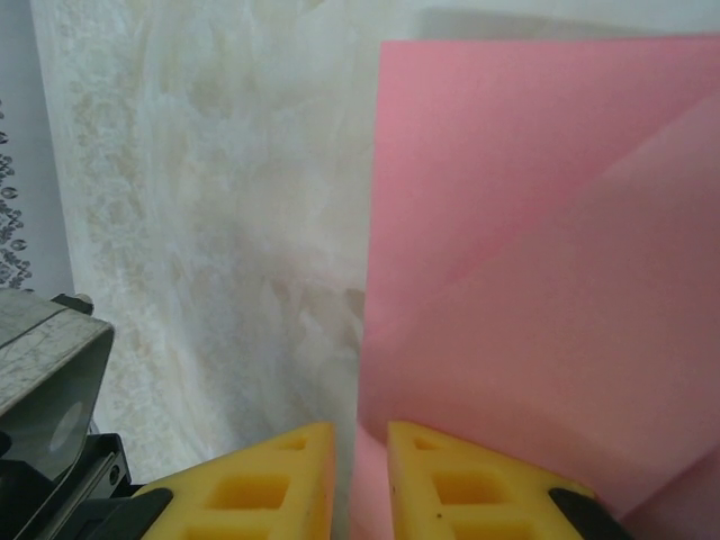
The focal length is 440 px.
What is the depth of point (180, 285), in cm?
19.8
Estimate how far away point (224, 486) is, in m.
0.07
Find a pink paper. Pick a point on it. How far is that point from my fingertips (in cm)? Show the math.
Where the fingertips would meet: pixel (363, 441), depth ≈ 9.3 cm
Pink paper: pixel (543, 304), depth ≈ 6.5 cm
Ahead = object depth − fingertip depth = 6.5 − 9.3 = -2.8 cm
Right of the fingertips ≈ 2.6 cm
Down from the fingertips ≈ -3.1 cm
Straight-line distance = √(ahead² + right² + down²) = √((-2.8)² + 2.6² + (-3.1)²) = 4.9 cm
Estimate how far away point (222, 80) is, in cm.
13.8
